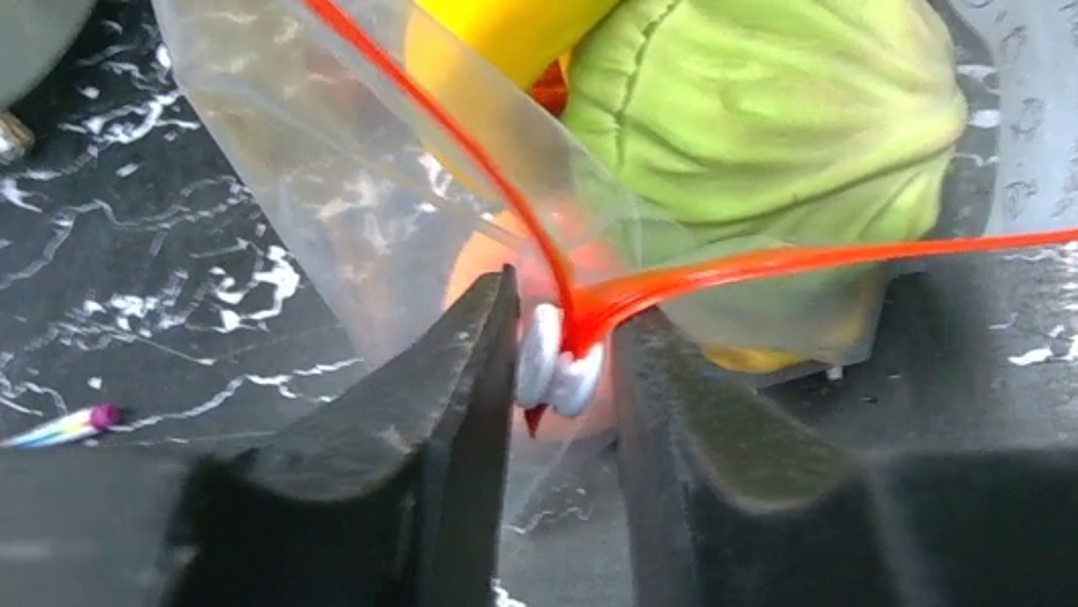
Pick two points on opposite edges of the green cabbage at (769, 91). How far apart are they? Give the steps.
Actual span ≈ 8.7 cm
Edge pixels: (566, 110), (954, 75)
Span in the image = √((954 - 566)² + (110 - 75)²) = 390 px
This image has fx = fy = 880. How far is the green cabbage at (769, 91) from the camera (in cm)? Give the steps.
Depth = focal length · actual span / span in the image = 880 · 8.7 / 390 = 19.6 cm
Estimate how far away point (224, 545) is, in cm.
4.2
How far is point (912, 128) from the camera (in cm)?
19.0
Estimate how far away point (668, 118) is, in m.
0.187
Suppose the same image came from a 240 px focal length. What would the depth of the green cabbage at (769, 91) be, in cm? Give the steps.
Depth = focal length · actual span / span in the image = 240 · 8.7 / 390 = 5.4 cm
